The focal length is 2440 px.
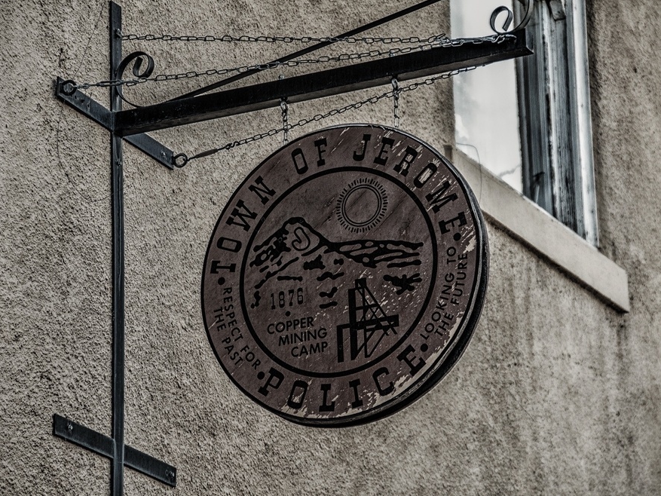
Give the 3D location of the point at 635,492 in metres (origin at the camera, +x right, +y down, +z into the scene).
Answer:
(1.63, 1.31, 13.05)

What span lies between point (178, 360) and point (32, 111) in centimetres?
129

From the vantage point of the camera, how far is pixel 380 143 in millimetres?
6714

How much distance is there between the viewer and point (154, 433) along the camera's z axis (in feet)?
26.7

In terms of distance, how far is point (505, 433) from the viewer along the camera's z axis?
1140 centimetres

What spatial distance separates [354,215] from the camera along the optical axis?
6703mm

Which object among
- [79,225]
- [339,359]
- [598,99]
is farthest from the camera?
[598,99]

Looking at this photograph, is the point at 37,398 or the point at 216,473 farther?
the point at 216,473

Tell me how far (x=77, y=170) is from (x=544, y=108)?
20.7 ft

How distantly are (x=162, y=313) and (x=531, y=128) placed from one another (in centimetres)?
565

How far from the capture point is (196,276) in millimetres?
8759

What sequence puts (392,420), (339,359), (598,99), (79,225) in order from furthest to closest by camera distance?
1. (598,99)
2. (392,420)
3. (79,225)
4. (339,359)

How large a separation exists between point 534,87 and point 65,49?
629 centimetres

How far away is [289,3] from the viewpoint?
10.1 metres

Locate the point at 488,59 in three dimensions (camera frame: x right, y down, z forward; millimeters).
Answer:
(437, -522, 6768)

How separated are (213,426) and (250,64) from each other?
5.49 feet

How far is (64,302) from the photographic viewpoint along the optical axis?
7537 millimetres

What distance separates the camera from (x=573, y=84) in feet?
45.9

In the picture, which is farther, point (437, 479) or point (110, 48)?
point (437, 479)

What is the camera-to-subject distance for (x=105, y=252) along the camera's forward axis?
7.94 metres

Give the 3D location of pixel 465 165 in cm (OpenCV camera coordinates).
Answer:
(62, -38, 1123)

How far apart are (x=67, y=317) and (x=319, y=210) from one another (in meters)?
1.14
